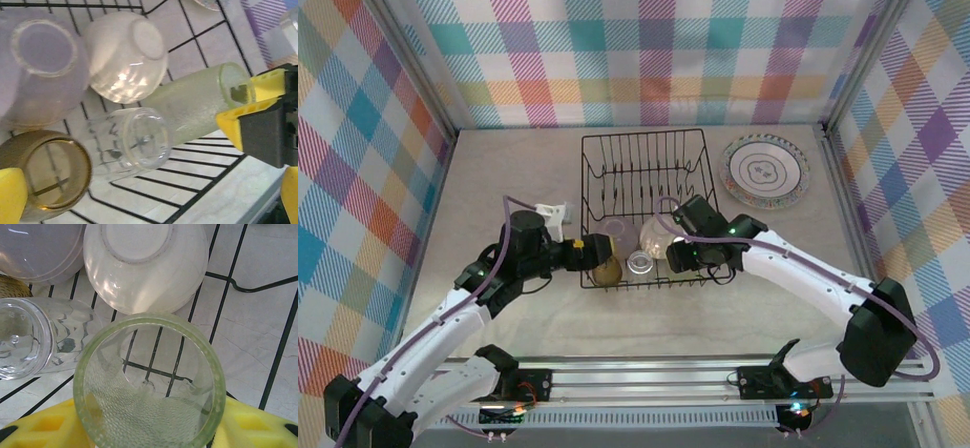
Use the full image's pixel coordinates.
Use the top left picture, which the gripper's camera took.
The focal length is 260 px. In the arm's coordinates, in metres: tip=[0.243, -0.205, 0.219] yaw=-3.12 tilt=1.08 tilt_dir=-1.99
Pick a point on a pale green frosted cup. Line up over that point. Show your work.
Pale green frosted cup: pixel (193, 104)
Where the gripper would land: (51, 196)
Error right in the picture ≈ 0.131 m
Error up in the picture ≈ 0.094 m
Picture right, in the arm's axes = (cos(yaw), sin(yaw)) = (cos(-3.12), sin(-3.12)) = (-1.000, -0.022)
Picture up, in the arm's axes = (-sin(yaw), cos(yaw)) = (0.022, -1.000)
Move = error right × picture right + error up × picture up = 0.131 × (-1.000, -0.022) + 0.094 × (0.022, -1.000) = (-0.129, -0.097) m
Goal = tip + move = (0.243, -0.205) + (-0.129, -0.097) = (0.114, -0.302) m
Length of the move = √((-0.129)² + (-0.097)²) = 0.161 m
Lined up to begin with (within 0.02 m)? 0.161 ≥ 0.02, so no
